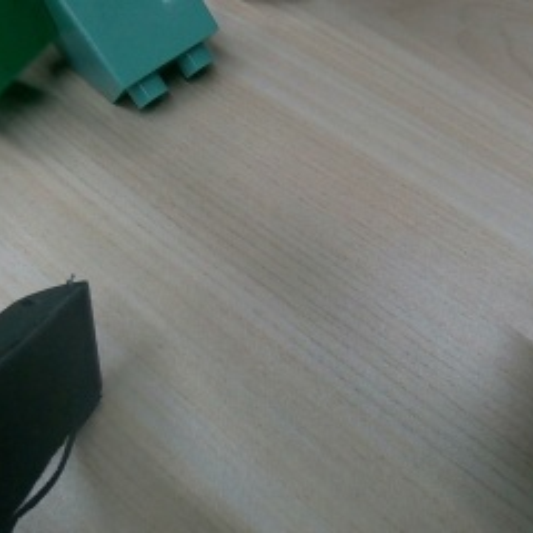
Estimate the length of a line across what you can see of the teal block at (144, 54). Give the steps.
True span ≈ 3.8 cm
Endpoints: (65, 54), (209, 54)
Apparent span = 209 - 65 = 144 px
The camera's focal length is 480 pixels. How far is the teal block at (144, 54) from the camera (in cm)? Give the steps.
Depth = focal length × true span / apparent span = 480 × 3.8 / 144 = 12.7 cm
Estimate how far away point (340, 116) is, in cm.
13.0
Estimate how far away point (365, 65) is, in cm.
13.9
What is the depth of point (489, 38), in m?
0.144
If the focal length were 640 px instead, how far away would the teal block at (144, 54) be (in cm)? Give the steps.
Depth = focal length × true span / apparent span = 640 × 3.8 / 144 = 16.9 cm
